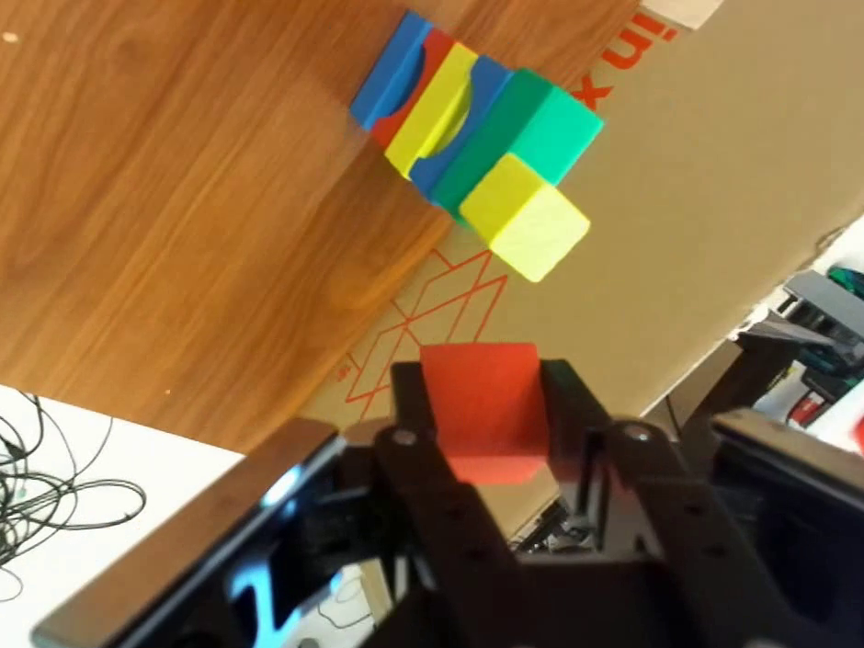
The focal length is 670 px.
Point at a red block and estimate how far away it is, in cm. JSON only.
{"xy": [486, 404], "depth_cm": 16.0}
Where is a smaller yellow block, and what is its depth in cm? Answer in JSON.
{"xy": [522, 221], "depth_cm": 23.9}
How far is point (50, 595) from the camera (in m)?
1.652
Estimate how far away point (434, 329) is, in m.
0.462
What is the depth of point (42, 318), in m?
0.390
